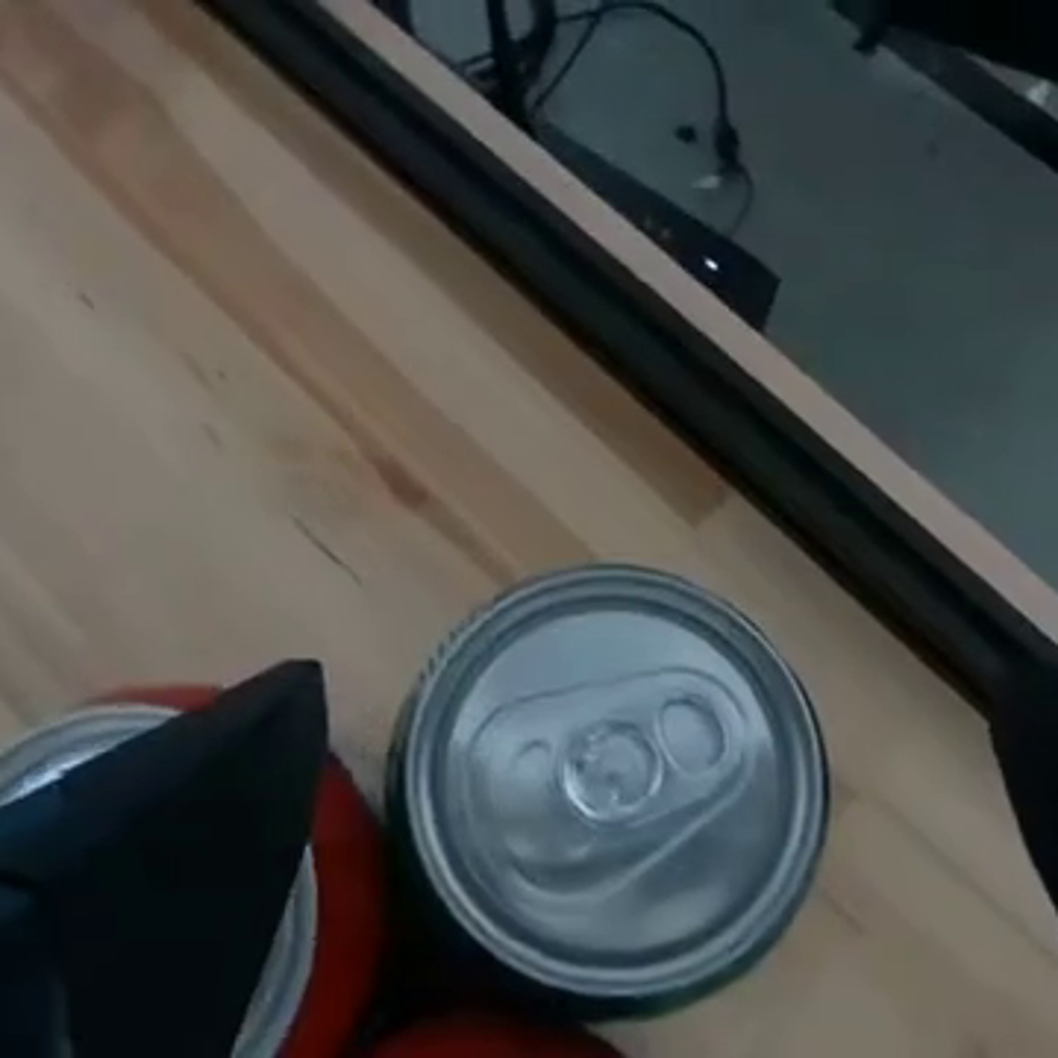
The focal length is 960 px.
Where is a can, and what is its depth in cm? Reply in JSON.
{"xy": [609, 765], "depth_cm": 12.7}
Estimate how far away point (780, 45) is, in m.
1.399
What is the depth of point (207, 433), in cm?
27.3
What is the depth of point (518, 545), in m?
0.263
